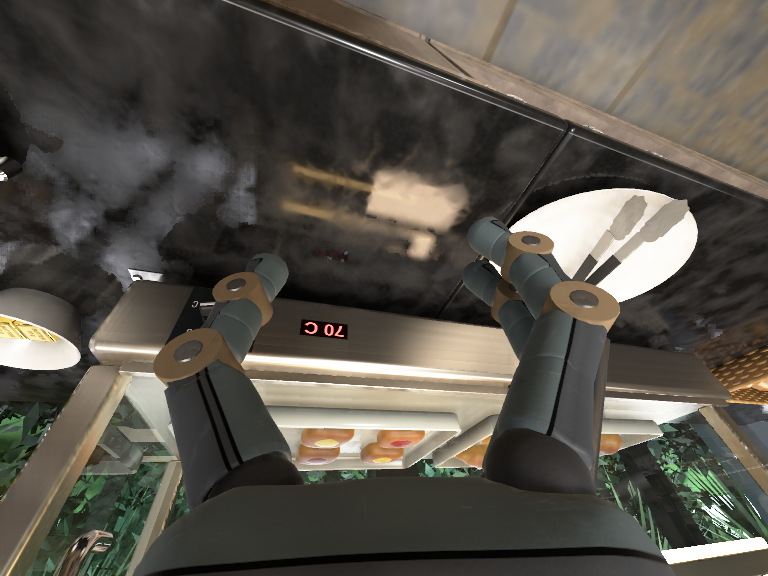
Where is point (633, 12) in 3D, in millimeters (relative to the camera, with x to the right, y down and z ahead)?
(777, -858, 896)

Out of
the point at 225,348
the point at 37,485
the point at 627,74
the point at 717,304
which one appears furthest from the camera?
the point at 627,74

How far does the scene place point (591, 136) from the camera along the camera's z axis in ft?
0.961

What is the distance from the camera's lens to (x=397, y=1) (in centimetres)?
83.7

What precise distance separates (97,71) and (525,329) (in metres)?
0.351

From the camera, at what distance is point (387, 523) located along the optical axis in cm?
3.5

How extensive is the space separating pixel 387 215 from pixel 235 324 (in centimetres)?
27.6

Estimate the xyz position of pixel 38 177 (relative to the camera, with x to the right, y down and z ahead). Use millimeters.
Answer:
(-334, -107, 279)

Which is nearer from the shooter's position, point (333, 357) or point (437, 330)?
point (333, 357)

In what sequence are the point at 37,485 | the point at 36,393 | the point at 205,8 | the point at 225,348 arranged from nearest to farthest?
the point at 225,348
the point at 205,8
the point at 37,485
the point at 36,393

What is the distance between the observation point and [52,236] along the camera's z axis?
1.070 ft

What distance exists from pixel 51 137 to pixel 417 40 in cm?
76.2

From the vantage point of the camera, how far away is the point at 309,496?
0.042m

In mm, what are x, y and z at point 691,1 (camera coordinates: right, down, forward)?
(948, -884, 888)

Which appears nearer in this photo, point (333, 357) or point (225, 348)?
point (225, 348)

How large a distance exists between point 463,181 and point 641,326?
20.99 inches

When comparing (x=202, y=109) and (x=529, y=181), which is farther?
(x=529, y=181)

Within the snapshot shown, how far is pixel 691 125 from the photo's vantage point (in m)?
1.165

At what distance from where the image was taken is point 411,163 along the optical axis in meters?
0.297

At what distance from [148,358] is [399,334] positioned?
0.937ft

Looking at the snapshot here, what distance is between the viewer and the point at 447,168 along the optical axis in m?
0.304

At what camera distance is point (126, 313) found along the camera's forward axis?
308 mm

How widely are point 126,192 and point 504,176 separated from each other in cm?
39.8
